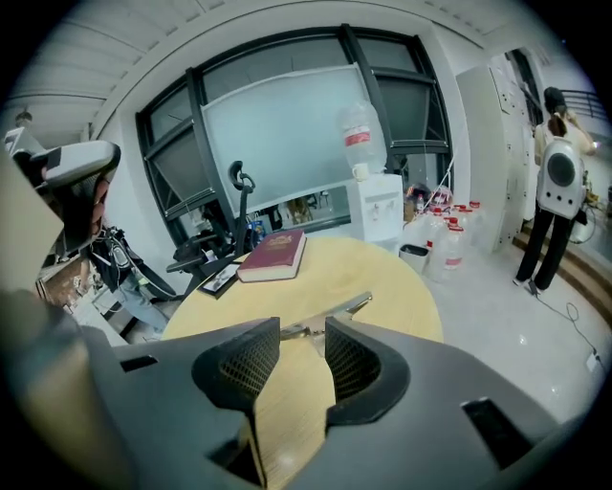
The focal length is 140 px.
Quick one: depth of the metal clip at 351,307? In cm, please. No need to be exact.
21 cm
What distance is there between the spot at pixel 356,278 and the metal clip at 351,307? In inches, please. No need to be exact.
3 in
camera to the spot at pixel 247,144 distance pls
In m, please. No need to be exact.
1.15 m
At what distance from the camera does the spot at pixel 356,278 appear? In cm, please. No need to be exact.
27 cm
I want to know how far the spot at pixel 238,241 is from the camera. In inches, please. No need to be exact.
34 in
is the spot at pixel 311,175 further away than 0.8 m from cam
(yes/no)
yes
